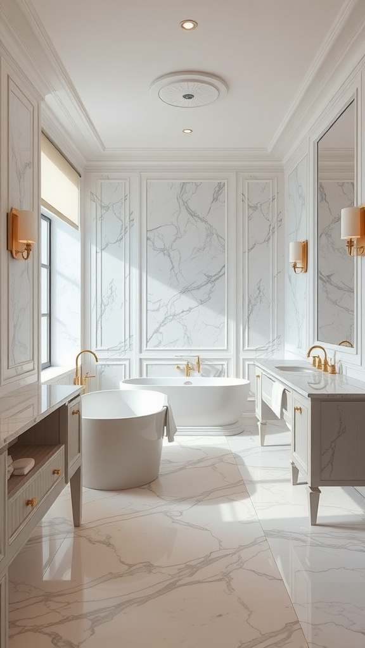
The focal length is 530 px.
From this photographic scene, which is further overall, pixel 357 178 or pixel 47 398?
pixel 357 178

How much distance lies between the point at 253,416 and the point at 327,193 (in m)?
2.50

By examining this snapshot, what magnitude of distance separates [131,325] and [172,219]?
1.17 m

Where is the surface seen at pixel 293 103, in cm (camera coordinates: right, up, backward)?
(85, 169, -404)

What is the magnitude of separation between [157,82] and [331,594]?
10.6 feet

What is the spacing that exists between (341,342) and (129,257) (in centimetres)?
263

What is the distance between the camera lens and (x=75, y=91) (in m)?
3.78

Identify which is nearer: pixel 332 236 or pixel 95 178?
pixel 332 236

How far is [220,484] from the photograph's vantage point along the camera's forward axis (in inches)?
134

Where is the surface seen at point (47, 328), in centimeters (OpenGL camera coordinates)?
(-131, -5, -510)

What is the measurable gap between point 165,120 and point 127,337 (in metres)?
2.15

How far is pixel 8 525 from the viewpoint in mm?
1657

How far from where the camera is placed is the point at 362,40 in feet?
9.75

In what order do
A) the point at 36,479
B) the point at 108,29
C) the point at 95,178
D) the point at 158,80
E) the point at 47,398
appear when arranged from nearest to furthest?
the point at 36,479, the point at 47,398, the point at 108,29, the point at 158,80, the point at 95,178

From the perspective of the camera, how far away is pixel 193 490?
10.9 feet

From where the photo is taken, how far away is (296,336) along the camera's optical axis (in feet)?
16.0

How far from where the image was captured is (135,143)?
16.5 ft

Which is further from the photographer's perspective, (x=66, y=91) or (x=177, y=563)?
(x=66, y=91)

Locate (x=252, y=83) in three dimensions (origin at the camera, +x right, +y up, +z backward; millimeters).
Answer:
(495, 1701, -3725)

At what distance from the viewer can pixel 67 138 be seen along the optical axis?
4562mm

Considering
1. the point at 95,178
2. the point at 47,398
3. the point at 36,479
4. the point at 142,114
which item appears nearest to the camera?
the point at 36,479

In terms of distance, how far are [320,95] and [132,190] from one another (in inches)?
88.2

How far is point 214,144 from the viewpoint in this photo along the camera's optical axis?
5.07 m
